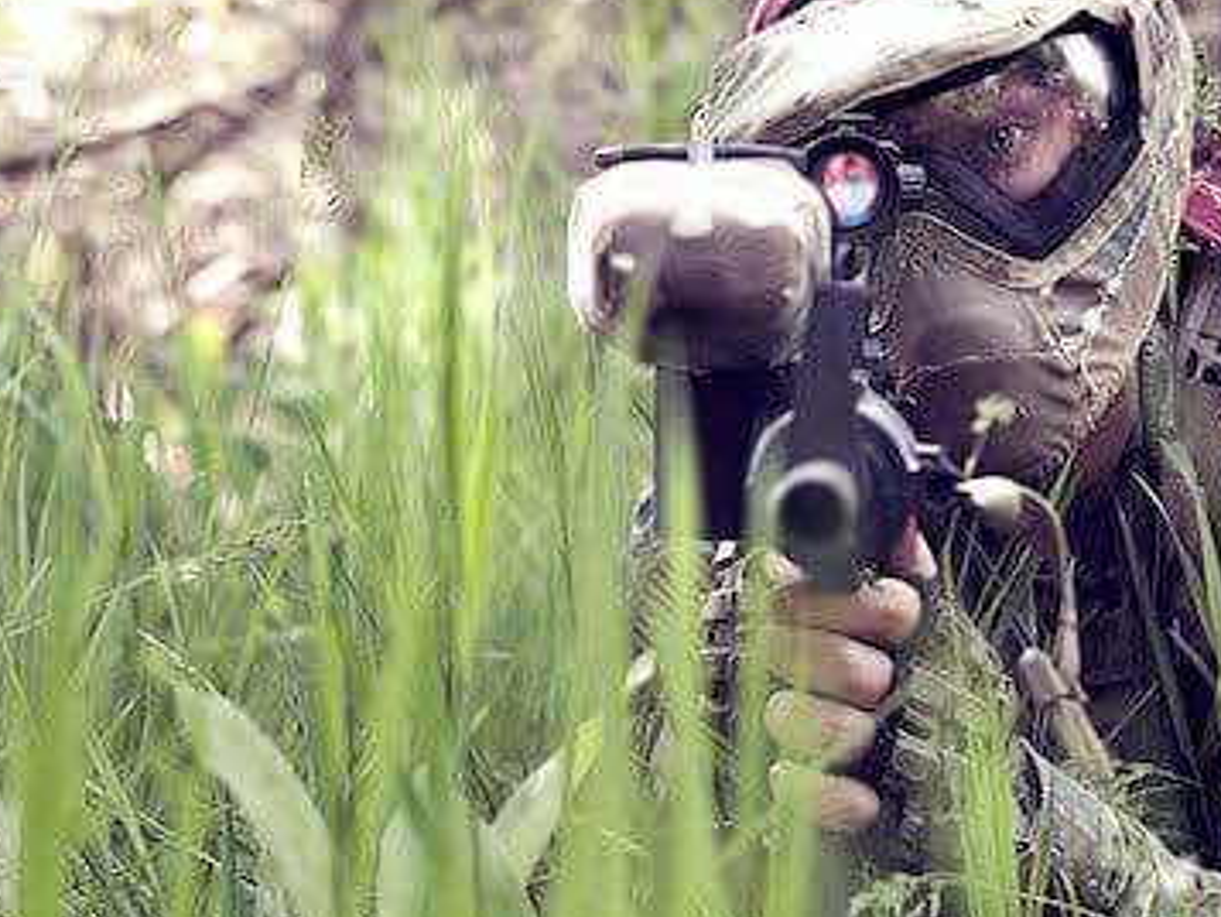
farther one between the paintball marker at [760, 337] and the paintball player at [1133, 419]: The paintball player.
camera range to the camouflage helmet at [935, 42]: 2.0 m.
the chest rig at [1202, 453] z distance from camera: 2.1 m.
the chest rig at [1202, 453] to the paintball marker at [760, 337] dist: 0.5 m.
